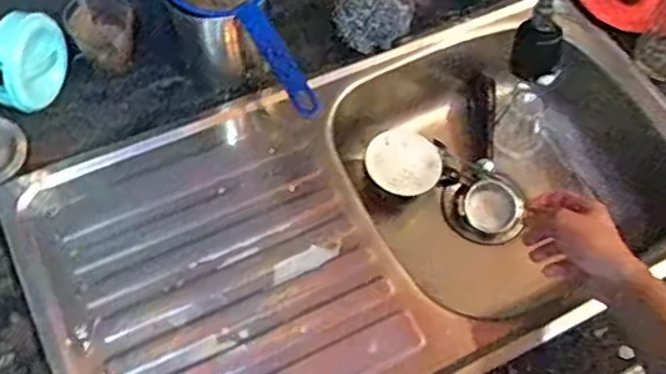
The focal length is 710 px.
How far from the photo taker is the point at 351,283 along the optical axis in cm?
72.1

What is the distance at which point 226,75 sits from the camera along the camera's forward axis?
850mm

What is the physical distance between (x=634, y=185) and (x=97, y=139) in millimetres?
682

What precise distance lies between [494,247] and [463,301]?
8.2 cm

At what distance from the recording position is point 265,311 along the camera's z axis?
0.709 m

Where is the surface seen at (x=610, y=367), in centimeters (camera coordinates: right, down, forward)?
(27.0, 17.5, 69.4)

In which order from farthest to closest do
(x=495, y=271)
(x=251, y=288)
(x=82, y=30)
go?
(x=495, y=271) → (x=82, y=30) → (x=251, y=288)

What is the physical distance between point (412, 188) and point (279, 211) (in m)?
0.185

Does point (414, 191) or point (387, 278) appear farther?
point (414, 191)

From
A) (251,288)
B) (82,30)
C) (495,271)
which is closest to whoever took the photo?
(251,288)

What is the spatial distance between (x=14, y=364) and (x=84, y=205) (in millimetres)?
178

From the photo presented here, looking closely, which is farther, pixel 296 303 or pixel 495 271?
pixel 495 271

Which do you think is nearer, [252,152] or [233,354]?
[233,354]

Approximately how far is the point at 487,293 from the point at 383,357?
0.883 feet

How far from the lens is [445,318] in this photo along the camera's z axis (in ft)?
2.355

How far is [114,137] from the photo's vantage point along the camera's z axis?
2.694ft

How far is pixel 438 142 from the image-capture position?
0.979 metres

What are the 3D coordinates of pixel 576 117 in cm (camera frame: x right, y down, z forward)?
(32.0, -9.1, 93.6)

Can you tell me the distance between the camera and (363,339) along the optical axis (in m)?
0.696

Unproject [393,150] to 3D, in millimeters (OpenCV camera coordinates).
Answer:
(76, -46, 895)

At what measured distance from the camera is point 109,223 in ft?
2.491

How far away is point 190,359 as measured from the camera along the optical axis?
2.233ft

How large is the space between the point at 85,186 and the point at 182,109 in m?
0.147
